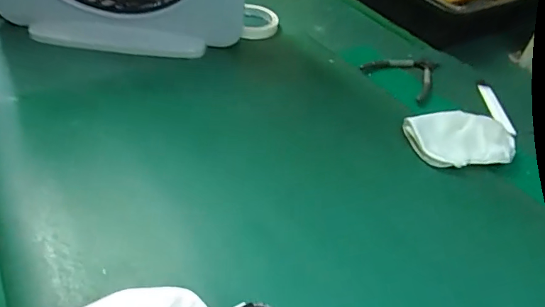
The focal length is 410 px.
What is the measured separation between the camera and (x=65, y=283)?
1.128ft

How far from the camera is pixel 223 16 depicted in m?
0.635

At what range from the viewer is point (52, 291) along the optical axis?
0.337 metres

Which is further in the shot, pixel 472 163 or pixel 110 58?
pixel 110 58

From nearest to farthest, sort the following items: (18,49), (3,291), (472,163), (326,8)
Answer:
(3,291) < (472,163) < (18,49) < (326,8)

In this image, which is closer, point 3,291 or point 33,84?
point 3,291

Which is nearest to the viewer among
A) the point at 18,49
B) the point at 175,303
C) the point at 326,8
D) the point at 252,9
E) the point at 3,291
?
the point at 175,303

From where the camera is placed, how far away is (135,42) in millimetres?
618

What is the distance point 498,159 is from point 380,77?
0.218 meters

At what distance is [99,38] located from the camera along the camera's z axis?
608 millimetres

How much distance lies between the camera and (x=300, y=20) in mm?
810

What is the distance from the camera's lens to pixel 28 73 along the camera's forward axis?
1.778ft

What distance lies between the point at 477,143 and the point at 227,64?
36.1 centimetres

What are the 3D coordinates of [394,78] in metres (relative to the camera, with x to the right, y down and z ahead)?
(0.195, -0.119, 0.656)

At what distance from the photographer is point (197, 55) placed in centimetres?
62.5

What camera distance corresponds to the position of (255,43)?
693mm

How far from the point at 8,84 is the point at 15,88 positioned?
14mm

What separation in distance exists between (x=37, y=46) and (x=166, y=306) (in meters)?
0.480

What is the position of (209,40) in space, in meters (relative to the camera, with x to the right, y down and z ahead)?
(-0.101, -0.182, 0.664)

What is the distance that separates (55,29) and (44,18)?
0.076 ft

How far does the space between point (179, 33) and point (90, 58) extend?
0.446 ft

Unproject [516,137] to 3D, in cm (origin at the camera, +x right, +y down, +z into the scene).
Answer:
(33.3, -2.2, 56.2)
